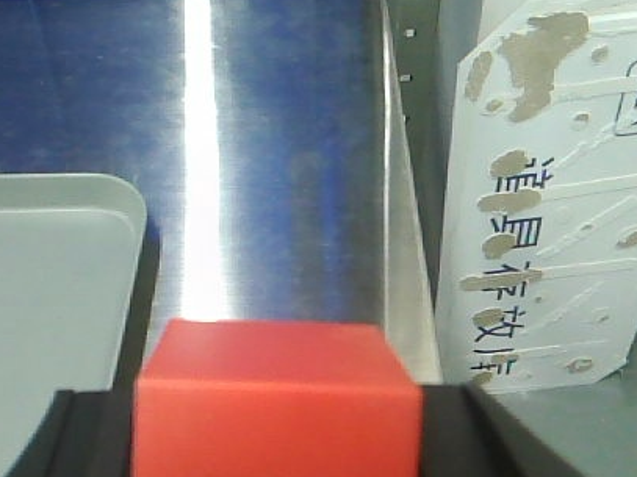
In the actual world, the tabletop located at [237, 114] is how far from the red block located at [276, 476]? 0.361 m.
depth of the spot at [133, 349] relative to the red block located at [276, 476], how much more 0.238 m.
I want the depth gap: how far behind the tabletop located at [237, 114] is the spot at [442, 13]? 0.399 m.
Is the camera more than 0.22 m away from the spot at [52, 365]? Yes.
